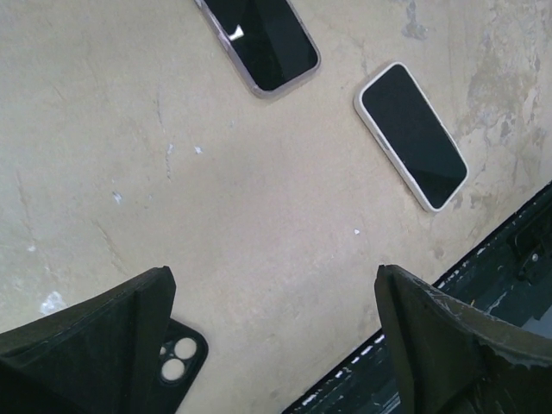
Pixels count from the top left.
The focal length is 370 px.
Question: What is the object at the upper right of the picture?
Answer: It is a phone-like object with a black screen and a white edge.

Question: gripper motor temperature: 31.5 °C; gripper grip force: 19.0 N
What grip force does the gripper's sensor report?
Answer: 19.0 N

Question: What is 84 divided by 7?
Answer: 12

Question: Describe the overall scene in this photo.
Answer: The view looks down on a worn beige surface with scuffs and pale marks, where several phone-like objects are lying. Two dark gripper fingers reach in from the lower corners. A dark, scratched edge runs along the lower right.

Question: Can you tell how far point <197, 203> is from the camera, in centimeters? Digits only.
Answer: 30.0

Question: Guess how far the case located at <192, 366> is from the lens. (Unit: centimeters) Digits only.
Answer: 29.1

